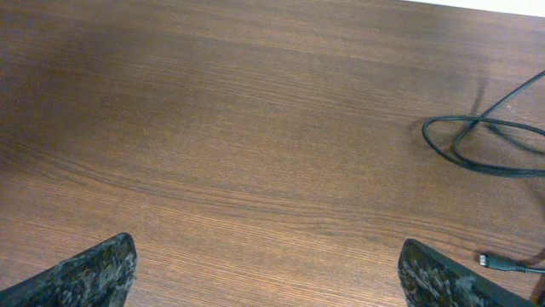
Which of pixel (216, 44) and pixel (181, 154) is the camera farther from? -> pixel (216, 44)
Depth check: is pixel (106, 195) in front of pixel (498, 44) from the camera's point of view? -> Yes
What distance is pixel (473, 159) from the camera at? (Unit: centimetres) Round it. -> 37
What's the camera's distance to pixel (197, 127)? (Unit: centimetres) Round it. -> 39
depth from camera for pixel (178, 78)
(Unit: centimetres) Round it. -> 43
